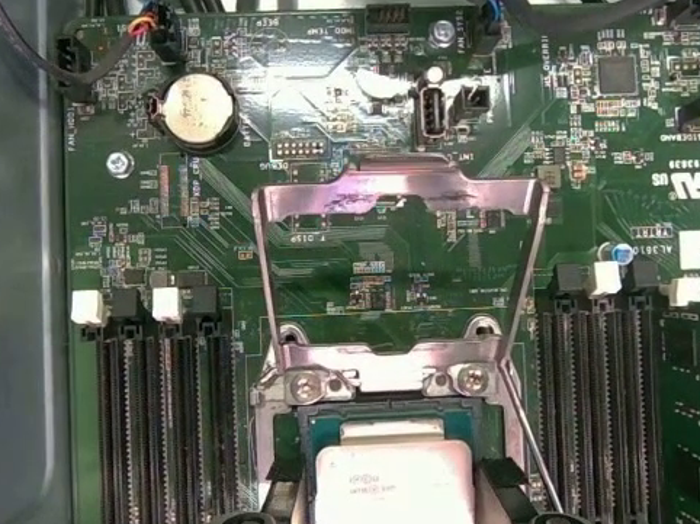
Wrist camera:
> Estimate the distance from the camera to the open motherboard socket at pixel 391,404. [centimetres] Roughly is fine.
Estimated at 16 centimeters.
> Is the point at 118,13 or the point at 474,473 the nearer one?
It looks like the point at 474,473 is nearer.
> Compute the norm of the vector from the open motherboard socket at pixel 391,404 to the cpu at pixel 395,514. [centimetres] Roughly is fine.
Close to 3 centimeters.
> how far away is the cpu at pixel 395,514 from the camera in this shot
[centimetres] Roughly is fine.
Roughly 16 centimeters.
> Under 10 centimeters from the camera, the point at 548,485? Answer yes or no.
No.
